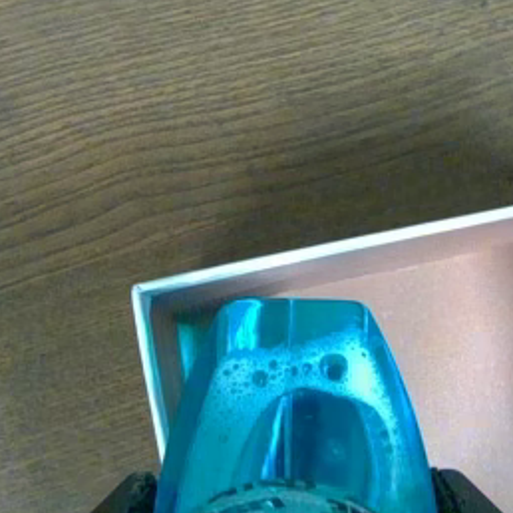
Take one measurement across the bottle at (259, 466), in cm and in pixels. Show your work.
True size ≈ 3.5 cm
Opposite edges: (164, 466), (428, 466)
Size in pixels = 428 - 164 = 264 px
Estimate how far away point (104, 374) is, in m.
0.23
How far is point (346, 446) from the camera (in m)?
0.08
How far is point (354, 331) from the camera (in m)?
0.09
